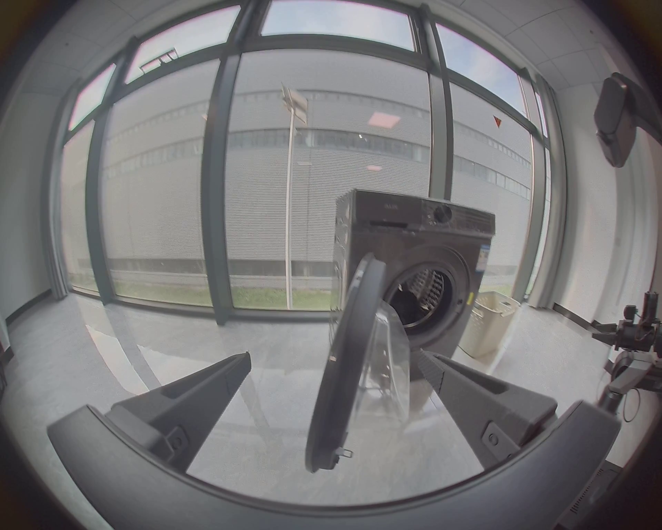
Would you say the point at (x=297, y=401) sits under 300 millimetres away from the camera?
No.
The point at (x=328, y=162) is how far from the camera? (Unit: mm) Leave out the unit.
1002
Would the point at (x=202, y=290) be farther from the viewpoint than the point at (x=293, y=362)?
Yes.
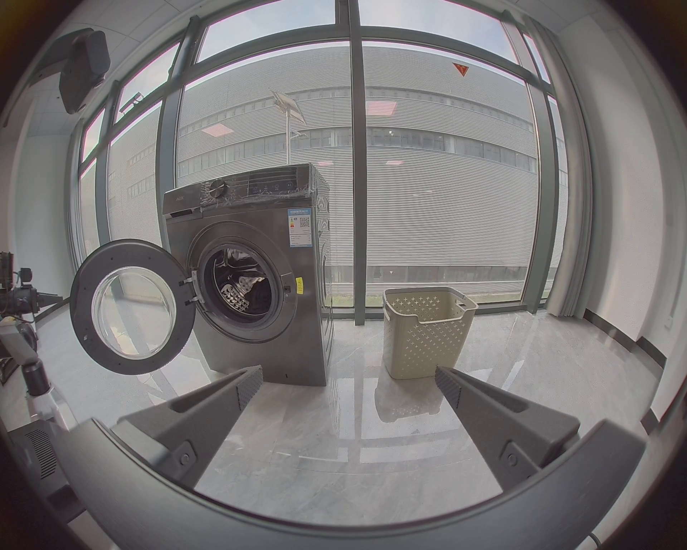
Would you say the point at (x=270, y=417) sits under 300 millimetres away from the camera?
No.
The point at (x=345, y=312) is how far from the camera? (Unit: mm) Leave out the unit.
1249
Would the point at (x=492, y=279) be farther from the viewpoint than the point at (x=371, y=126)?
Yes.
